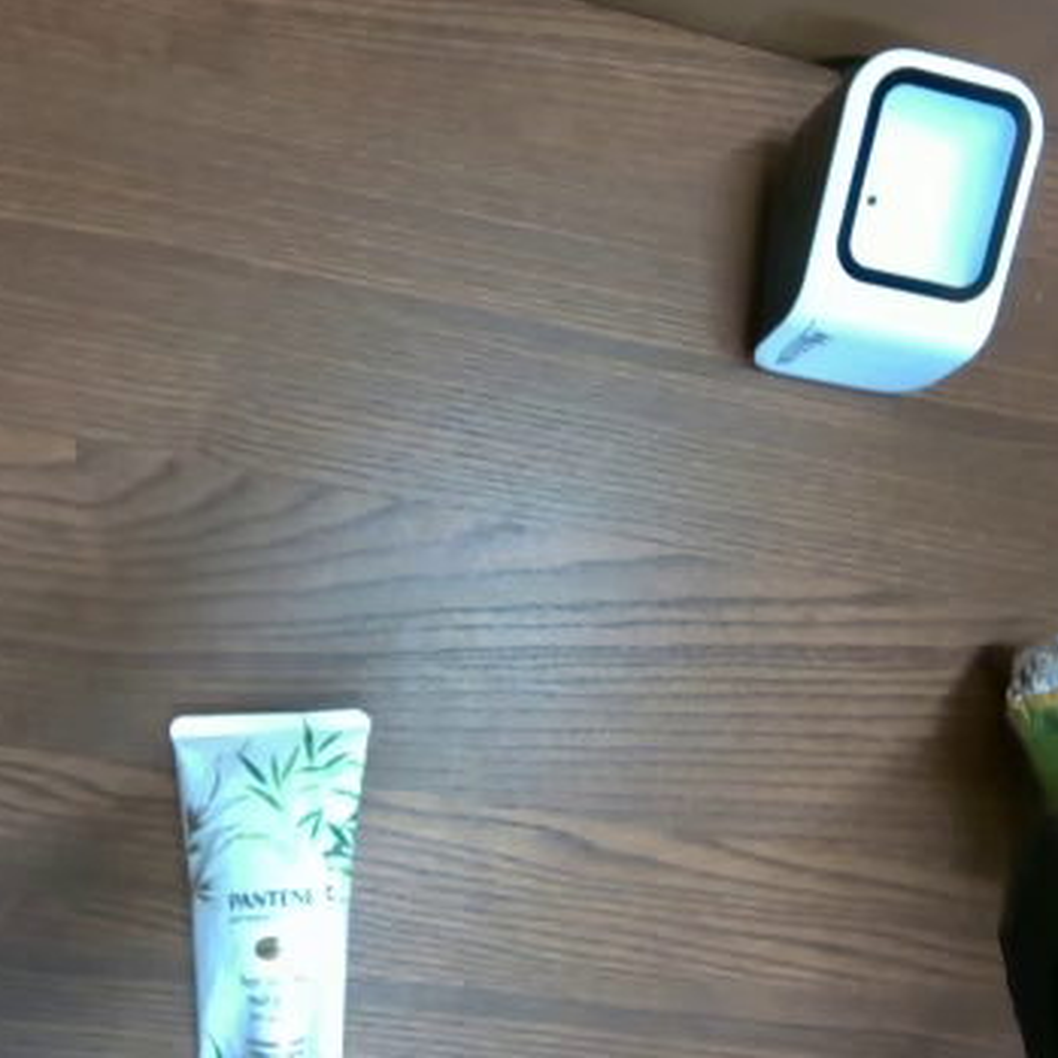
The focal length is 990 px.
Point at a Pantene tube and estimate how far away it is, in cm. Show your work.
Pixel: (271, 765)
Opposite edges: (192, 883), (350, 883)
Apparent size = 350 - 192 = 158 px
Physical size ~ 5.9 cm
Depth = focal length * physical size / apparent size = 990 * 5.9 / 158 = 37.0 cm
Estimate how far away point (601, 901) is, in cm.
41.1
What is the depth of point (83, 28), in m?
0.421
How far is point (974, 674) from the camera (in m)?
0.459
